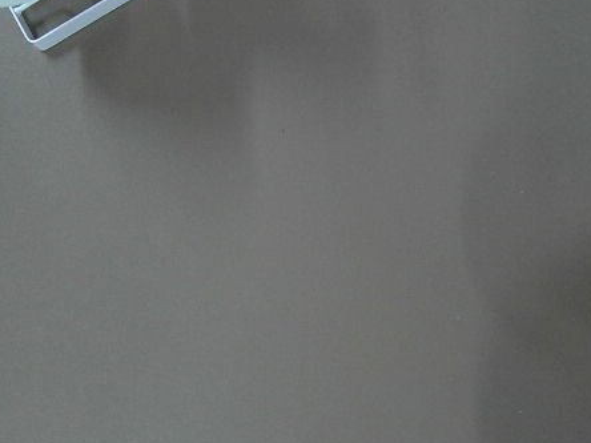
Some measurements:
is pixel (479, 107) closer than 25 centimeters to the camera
no
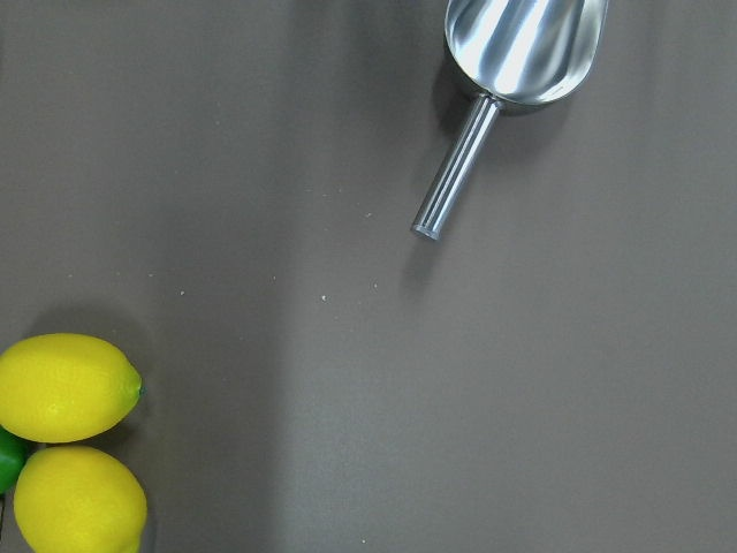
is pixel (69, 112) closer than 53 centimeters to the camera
yes
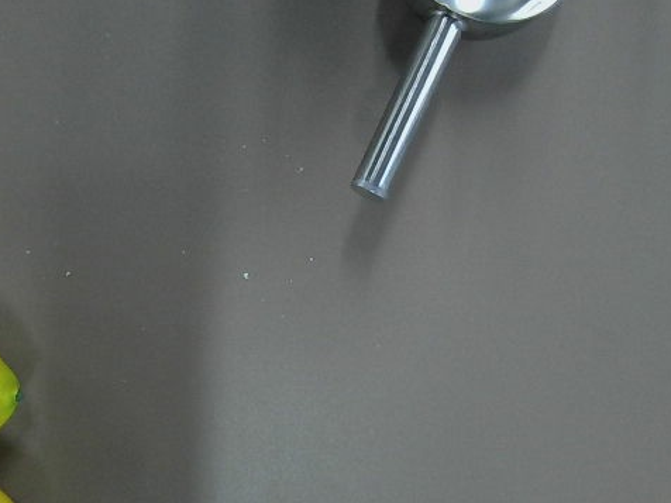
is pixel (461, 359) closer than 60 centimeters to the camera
yes
